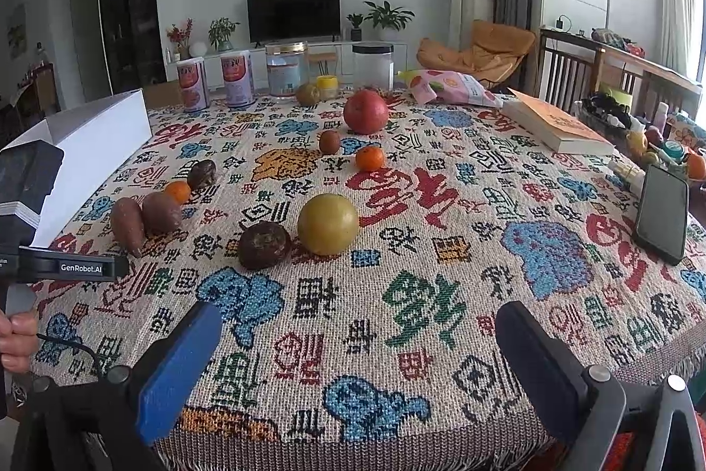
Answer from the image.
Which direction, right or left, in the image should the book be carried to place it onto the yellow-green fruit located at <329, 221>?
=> Left.
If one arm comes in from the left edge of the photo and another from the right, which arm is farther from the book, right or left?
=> Left.
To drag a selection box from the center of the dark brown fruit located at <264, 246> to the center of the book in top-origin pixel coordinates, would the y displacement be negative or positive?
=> Negative.
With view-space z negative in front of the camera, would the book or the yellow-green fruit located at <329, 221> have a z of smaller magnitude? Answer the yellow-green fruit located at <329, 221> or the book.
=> The yellow-green fruit.
